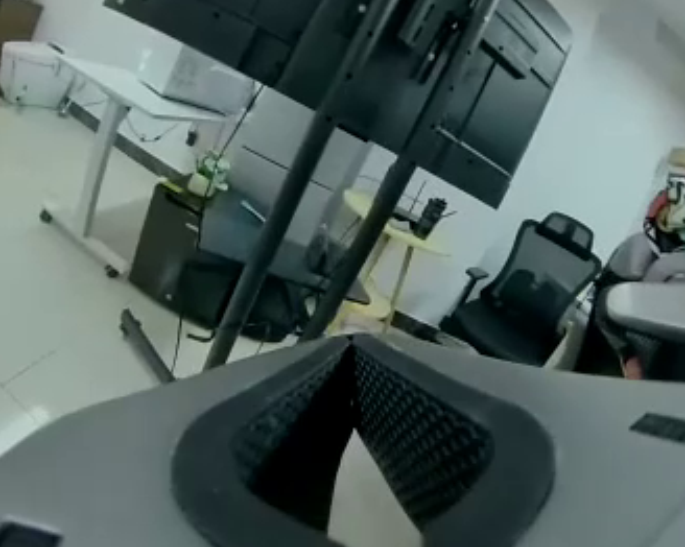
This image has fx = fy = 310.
Question: Tell me: the surface at x=592, y=239 or the surface at x=218, y=303, which is nearer the camera?
Answer: The surface at x=218, y=303

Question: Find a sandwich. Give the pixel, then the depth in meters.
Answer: I can't answer that: there isn't a sandwich in the photo.

Question: depth of the surface at x=383, y=278
(Unit: meters)
Answer: About 2.0 m

Question: What's the z-distance of the stand near x=289, y=193 from the camera (meters)?
Answer: About 0.6 m

